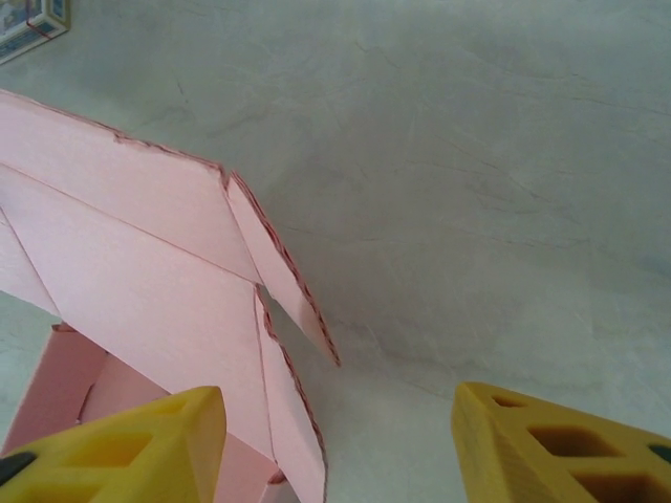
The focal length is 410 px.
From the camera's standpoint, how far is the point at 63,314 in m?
0.214

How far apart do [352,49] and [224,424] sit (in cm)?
20.5

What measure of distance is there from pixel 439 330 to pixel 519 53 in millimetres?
137

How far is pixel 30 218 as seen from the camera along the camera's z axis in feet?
0.533

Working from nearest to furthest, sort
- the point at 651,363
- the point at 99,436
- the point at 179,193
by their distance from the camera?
the point at 99,436 < the point at 179,193 < the point at 651,363

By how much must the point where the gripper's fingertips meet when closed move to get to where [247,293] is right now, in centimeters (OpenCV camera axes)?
(-2.3, -2.4, 1.5)

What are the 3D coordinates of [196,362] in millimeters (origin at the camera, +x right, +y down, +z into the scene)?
(-50, 41, 152)

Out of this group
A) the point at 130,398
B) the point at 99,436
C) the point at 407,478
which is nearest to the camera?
the point at 99,436

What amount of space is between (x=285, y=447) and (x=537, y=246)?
134 millimetres

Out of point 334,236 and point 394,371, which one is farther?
point 334,236

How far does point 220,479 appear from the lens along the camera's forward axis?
0.219 metres

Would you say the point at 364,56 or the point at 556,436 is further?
the point at 364,56

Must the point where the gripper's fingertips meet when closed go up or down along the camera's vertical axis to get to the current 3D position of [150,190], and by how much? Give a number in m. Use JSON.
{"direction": "up", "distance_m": 0.050}

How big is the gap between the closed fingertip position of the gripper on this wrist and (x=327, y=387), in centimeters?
11.8

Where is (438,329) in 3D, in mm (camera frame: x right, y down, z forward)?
(50, 36, 191)

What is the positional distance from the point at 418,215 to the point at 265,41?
0.477 ft

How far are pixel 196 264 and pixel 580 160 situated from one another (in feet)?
0.549

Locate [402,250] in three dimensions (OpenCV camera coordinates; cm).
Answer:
(3.5, -0.1, 20.2)

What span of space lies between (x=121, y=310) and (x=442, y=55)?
0.635ft

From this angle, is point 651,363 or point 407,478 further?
point 407,478

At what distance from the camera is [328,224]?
21.8 centimetres

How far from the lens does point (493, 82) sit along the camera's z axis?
19.8 centimetres

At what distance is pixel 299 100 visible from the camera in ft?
0.770

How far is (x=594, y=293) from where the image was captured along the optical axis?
17.1 centimetres

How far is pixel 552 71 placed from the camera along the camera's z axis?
0.621ft

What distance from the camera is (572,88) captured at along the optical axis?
0.185m

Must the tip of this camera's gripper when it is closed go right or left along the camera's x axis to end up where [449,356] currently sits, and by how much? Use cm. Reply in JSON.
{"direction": "right", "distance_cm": 5.3}
